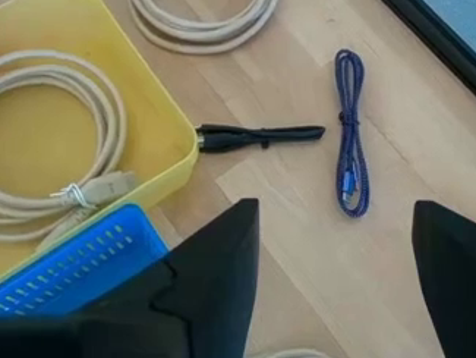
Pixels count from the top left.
[request] Would a 3 in forward shift leave the gripper's fingertips beyond the blue plastic basket near (109, 253)? Return a boolean.
[reply] false
[request] Should the robot move its gripper left or right to get away from the blue plastic basket near (109, 253)?
[reply] right
[request] What's the vertical direction in the image for the gripper to retreat from the blue plastic basket near (109, 253)?
[reply] up
